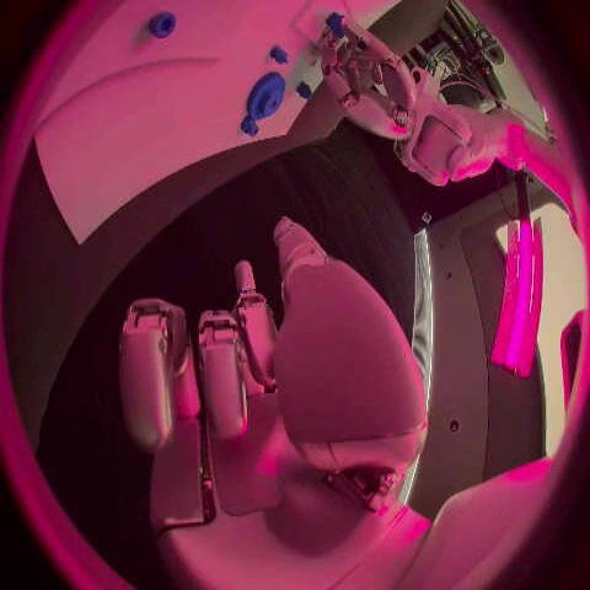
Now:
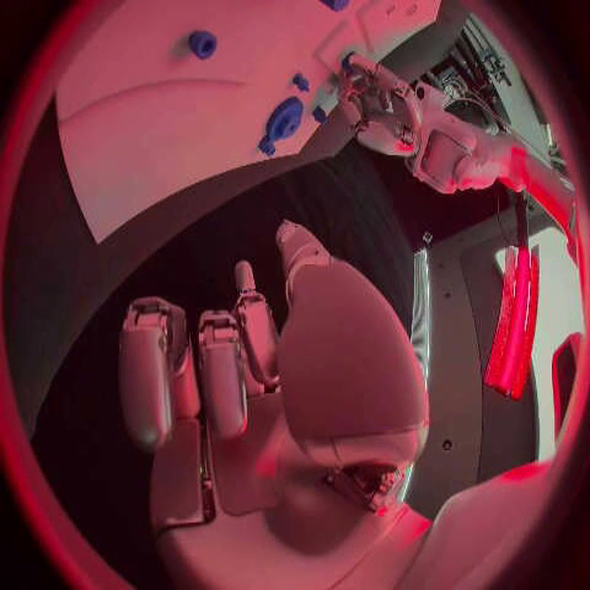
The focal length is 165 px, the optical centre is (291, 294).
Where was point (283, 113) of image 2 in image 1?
[263, 90]
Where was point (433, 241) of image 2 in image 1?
[432, 221]
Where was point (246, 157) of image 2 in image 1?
[228, 140]
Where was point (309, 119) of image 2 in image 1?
[293, 96]
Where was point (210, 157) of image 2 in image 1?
[189, 143]
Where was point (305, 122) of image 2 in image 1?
[289, 99]
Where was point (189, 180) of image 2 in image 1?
[169, 168]
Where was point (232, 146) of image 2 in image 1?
[212, 129]
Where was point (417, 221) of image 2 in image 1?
[415, 202]
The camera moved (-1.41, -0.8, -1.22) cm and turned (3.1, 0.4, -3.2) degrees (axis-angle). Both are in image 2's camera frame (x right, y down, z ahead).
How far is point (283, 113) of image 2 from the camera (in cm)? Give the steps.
Match in image 1: (263, 90)
Lens distortion: too large to triangulate
Estimated depth ≈ 16.0 cm
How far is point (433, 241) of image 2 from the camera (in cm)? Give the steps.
Match in image 1: (432, 221)
Lens distortion: too large to triangulate
Estimated depth ≈ 192.8 cm
